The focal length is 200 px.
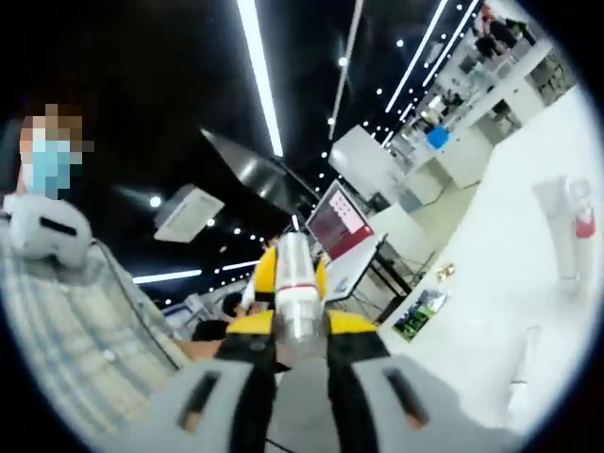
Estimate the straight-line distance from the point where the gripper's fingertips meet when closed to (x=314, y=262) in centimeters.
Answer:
5.0

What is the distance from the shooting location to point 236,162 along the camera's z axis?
700 mm

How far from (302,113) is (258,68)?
6.022ft

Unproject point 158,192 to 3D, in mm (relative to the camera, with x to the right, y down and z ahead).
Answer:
(-1938, -439, 2110)

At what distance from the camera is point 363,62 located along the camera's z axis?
2.65m

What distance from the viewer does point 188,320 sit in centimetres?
424.2

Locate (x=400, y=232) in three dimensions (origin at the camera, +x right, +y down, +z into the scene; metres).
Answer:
(1.048, 0.084, 1.925)

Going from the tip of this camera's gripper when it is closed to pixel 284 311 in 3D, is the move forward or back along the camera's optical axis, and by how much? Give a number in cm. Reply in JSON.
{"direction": "back", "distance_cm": 2.3}

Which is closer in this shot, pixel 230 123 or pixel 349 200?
pixel 349 200

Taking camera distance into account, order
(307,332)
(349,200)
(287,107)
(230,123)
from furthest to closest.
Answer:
(287,107) → (230,123) → (349,200) → (307,332)

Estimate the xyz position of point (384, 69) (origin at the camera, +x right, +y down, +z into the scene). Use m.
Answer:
(1.848, -3.499, 3.120)

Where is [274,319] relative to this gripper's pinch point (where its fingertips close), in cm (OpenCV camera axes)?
(-2.8, 0.0, -2.2)

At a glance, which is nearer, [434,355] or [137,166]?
[434,355]

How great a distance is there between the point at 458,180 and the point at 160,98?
383.4 centimetres

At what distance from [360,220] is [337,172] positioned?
17.282 feet

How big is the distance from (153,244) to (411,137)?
253.98 inches

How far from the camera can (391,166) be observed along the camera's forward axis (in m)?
4.03

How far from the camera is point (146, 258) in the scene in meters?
2.81

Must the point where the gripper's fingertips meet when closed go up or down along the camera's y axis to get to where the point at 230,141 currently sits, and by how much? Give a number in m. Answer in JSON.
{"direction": "up", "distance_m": 0.306}

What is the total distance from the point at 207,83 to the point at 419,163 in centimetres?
332.3

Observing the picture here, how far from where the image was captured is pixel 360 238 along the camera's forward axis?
2.227 feet

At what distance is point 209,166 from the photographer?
253.6 centimetres

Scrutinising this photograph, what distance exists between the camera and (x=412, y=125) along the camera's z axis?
4350mm

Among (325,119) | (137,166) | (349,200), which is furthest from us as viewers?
(325,119)

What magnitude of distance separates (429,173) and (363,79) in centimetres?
234.0

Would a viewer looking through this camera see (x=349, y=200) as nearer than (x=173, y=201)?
Yes

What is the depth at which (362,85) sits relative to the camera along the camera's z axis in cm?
332.2
